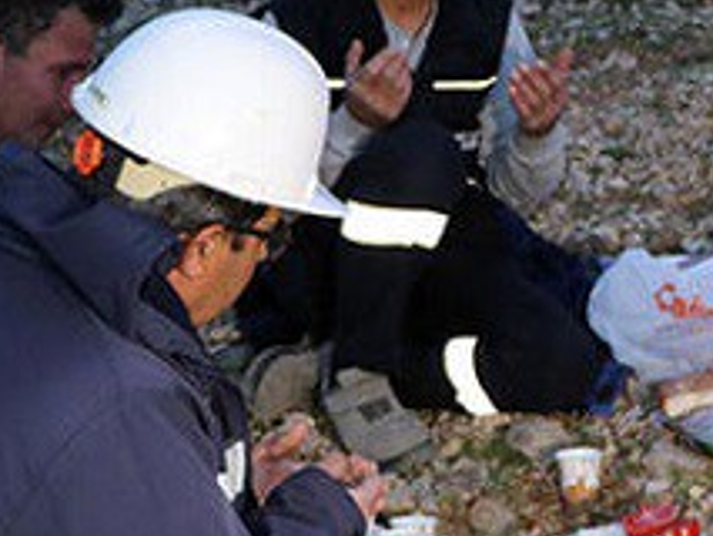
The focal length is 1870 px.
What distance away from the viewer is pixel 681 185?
26.2 ft

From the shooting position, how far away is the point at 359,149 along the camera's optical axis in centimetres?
597

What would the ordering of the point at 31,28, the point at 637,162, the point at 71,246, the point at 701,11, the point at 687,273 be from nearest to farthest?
1. the point at 71,246
2. the point at 31,28
3. the point at 687,273
4. the point at 637,162
5. the point at 701,11

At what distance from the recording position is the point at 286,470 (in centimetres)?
378

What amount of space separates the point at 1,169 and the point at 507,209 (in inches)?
138

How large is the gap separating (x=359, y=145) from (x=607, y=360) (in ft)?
3.50

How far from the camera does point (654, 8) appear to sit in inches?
415

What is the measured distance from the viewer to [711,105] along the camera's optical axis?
8.79m

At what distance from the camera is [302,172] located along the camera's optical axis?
3404 millimetres

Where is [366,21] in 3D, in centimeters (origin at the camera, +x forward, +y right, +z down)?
(618, 4, -80)

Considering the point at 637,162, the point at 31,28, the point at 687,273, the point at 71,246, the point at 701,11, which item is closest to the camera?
the point at 71,246

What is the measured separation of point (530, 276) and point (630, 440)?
2.68 ft

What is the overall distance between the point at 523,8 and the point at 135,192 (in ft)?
25.9

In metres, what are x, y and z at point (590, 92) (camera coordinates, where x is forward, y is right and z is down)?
(9.30, 1.17, -0.88)

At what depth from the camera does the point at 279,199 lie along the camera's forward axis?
3.32 meters

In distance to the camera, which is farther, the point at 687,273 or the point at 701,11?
the point at 701,11

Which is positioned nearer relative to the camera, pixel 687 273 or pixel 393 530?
pixel 393 530

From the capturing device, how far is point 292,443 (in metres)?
3.90

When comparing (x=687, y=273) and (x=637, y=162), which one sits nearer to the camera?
(x=687, y=273)

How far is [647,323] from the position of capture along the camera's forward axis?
20.0 ft

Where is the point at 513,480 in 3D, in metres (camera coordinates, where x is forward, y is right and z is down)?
(5.73, 0.48, 0.66)

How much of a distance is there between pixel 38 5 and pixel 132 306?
7.80ft

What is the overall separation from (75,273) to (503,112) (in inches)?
142
